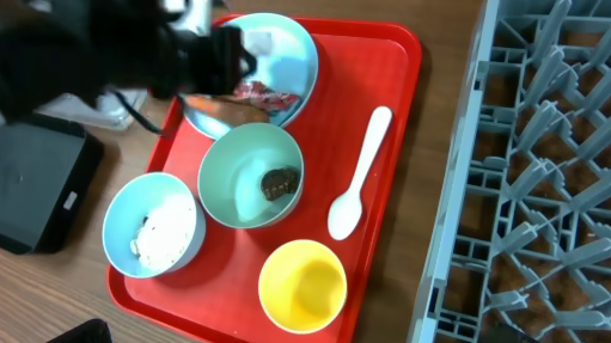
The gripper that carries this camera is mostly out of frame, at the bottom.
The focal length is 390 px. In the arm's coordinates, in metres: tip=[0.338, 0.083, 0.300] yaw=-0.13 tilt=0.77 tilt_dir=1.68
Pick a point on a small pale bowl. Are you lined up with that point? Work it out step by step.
Small pale bowl: at (256, 149)
Spot straight below the gripper: (368, 328)
Gap right in the picture ≈ -0.117 m
Gap up in the picture ≈ 0.194 m
Picture right, in the arm's axes = (cos(yaw), sin(yaw)) = (cos(-0.13), sin(-0.13)) = (0.992, -0.130)
Picture up, in the arm's axes = (-sin(yaw), cos(yaw)) = (0.130, 0.992)
Move = gap right × picture right + gap up × picture up = -0.117 × (0.992, -0.130) + 0.194 × (0.130, 0.992) = (-0.091, 0.208) m
New position = tip + move = (0.338, 0.083) + (-0.091, 0.208) = (0.247, 0.291) m
Distance to move = √((-0.091)² + 0.208²) = 0.227 m
Lined up (within 0.02 m)? 0.227 ≥ 0.02, so no
